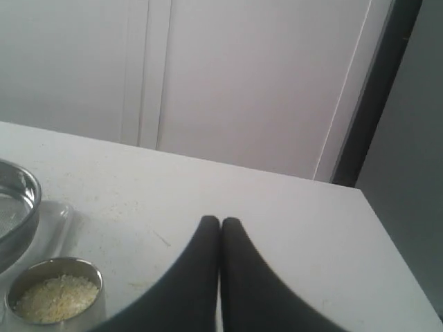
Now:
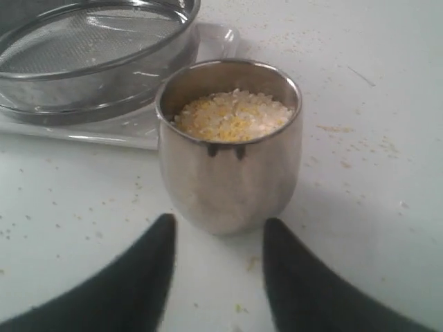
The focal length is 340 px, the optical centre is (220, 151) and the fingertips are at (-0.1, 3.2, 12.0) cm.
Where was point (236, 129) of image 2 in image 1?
[61, 308]
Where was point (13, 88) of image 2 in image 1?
out of view
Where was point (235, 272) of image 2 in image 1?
out of view
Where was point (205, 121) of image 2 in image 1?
[40, 304]
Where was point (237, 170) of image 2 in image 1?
out of view
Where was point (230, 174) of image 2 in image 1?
out of view
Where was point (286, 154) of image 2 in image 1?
[94, 319]
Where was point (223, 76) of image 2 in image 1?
[54, 266]
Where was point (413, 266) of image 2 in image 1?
out of view
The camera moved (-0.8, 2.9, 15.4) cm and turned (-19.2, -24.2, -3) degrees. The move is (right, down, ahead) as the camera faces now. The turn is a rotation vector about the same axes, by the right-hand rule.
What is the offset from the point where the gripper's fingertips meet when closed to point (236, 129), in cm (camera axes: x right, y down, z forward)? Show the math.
Same point in image 1: (61, 308)
Lens distortion: small
With the camera's turn undone = (61, 308) rotated by (19.2, 24.2, 3) degrees = (218, 172)
Disparity in y = 172 - 129 = 43 px
Pixels from centre = 172 - 151 = 21 px
Depth = (focal length · move down - pixels from centre · move ahead) / disparity = (340 · 2.9 - 21 · 15.4) / 43 = (986 - 323.4) / 43 = 662.6 / 43 = 15.4 cm
Right of the camera = (x - centre x) · depth / focal length = (236 - 220) · 15.4 / 340 = 0.7 cm
Down from the camera = (y - centre y) · depth / focal length = (129 - 151) · 15.4 / 340 = -1.0 cm
Offset = (right, down, depth) - fingertips = (0.7, -1.0, 15.4) - (-0.1, 3.2, 12.0) = (0.8, -4.2, 3.4) cm
Is that point where the fingertips would close? no
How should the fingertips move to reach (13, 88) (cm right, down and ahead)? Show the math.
Same point in image 1: out of view, so can't triangulate
Estimated depth ≈ 24.1 cm
Right of the camera ≈ -14.5 cm
Down from the camera ≈ -4.4 cm
Offset = (right, down, depth) - fingertips = (-14.5, -4.4, 24.1) - (-0.1, 3.2, 12.0) = (-14.4, -7.6, 12.1) cm
Is that point where the fingertips would close? no
